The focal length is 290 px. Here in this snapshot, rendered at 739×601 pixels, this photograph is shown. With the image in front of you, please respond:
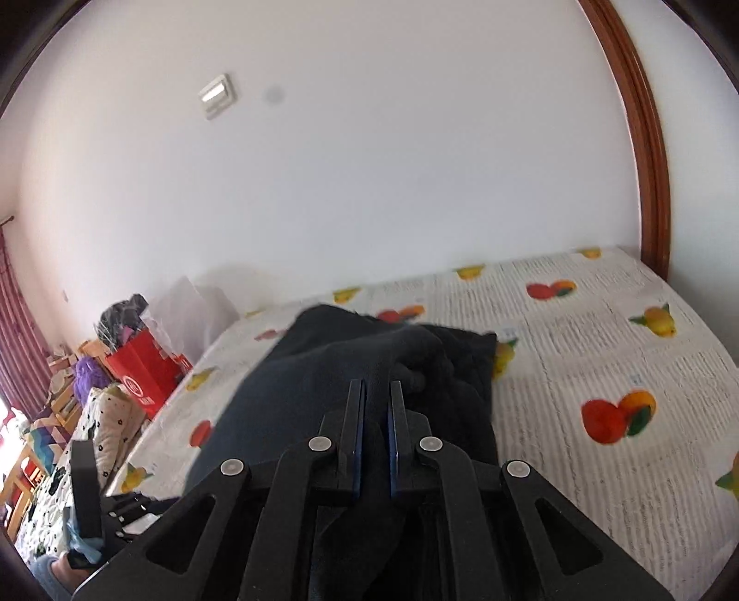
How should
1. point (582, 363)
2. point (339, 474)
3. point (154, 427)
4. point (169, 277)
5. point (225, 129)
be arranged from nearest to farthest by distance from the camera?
point (339, 474) < point (582, 363) < point (154, 427) < point (225, 129) < point (169, 277)

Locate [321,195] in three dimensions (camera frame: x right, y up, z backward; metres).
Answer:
(-0.099, 0.213, -0.479)

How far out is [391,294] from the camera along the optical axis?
493 millimetres

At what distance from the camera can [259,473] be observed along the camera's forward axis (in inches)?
2.65

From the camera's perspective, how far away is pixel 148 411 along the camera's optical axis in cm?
62.8

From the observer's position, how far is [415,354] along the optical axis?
18.6 centimetres

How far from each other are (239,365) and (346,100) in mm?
486

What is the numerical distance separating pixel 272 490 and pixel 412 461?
4.0 centimetres

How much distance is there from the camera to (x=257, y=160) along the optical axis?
1.517 feet

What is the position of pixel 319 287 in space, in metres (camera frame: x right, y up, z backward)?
(-0.116, 0.053, -0.575)

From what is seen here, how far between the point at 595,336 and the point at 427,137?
0.379 m

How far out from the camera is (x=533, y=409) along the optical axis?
217mm

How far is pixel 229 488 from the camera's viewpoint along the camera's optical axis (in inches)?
2.19

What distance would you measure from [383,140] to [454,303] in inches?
11.44

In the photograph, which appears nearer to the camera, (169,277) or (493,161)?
(493,161)

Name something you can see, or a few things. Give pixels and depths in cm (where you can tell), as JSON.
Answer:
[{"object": "switch plate", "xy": [216, 96], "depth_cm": 39.3}, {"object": "cloth", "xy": [324, 370]}]

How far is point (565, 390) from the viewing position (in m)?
0.219

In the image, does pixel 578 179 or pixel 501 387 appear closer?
pixel 501 387
